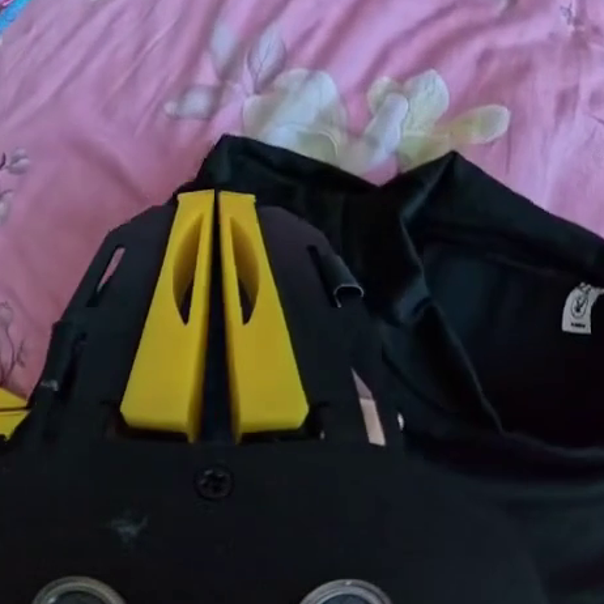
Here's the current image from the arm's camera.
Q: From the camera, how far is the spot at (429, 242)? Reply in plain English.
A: The camera is separated from the spot at (429, 242) by 171 millimeters.
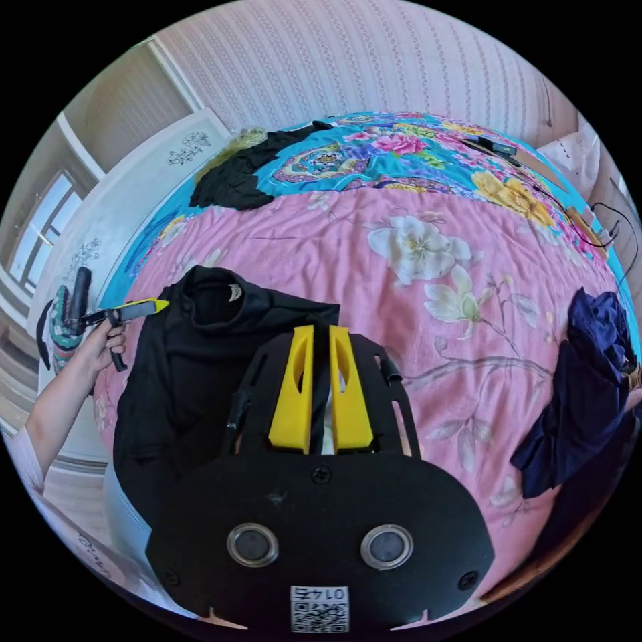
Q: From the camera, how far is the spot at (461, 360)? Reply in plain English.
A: The camera is separated from the spot at (461, 360) by 147 millimeters.
